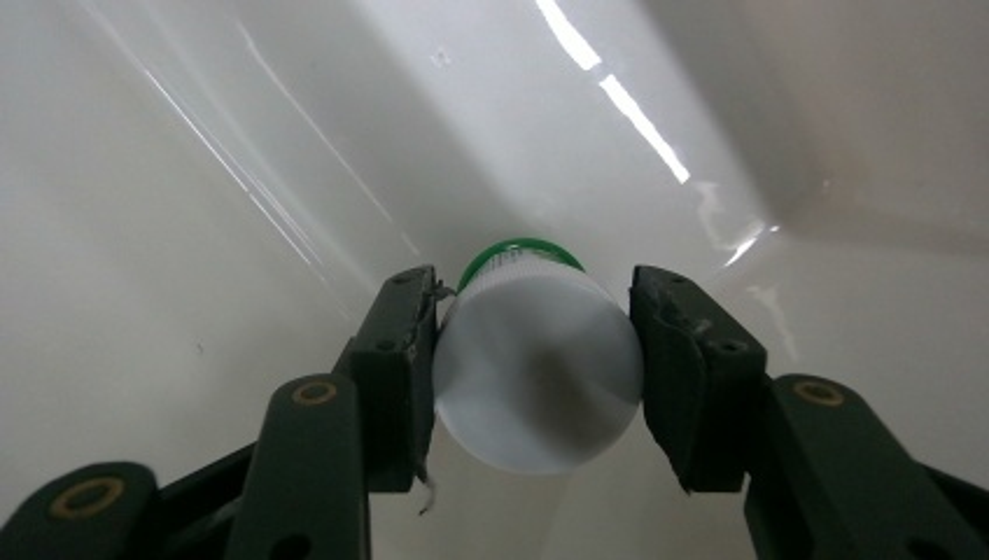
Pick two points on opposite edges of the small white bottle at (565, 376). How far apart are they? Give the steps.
True size ~ 3.7 cm
Endpoints: (444, 324), (637, 407)
Size in pixels = sqrt((637 - 444)**2 + (407 - 324)**2) = 210 px
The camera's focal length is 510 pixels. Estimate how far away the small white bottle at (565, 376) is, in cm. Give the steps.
Distance from the camera = focal length * true size / size in pixels = 510 * 3.7 / 210 = 9.0 cm
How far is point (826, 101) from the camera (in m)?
0.14
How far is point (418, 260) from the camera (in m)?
0.17
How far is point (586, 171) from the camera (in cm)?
15.8
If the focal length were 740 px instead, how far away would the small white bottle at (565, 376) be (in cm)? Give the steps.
Distance from the camera = focal length * true size / size in pixels = 740 * 3.7 / 210 = 13.0 cm
